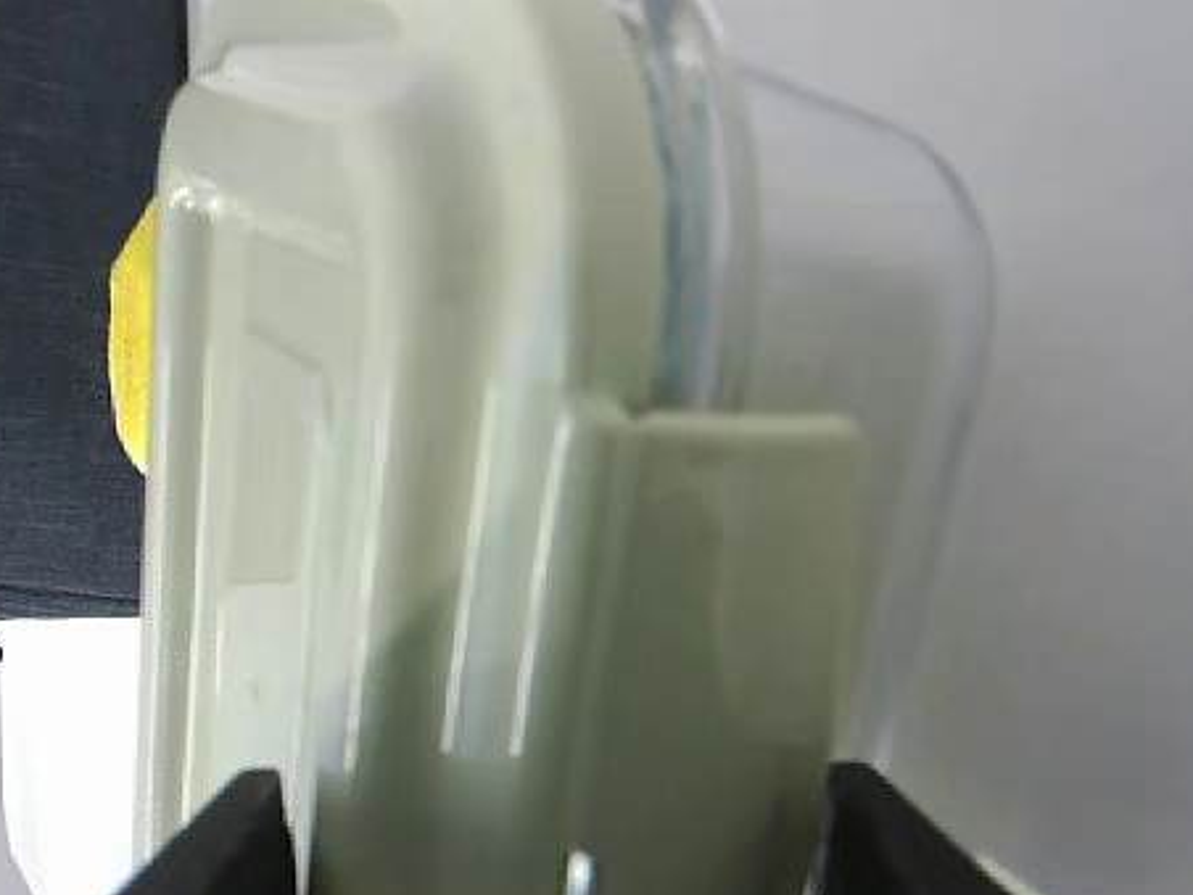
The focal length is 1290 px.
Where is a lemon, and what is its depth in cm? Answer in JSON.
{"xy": [128, 328], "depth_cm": 25.7}
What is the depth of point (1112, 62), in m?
0.108
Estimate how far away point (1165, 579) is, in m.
0.106
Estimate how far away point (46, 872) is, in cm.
67.2
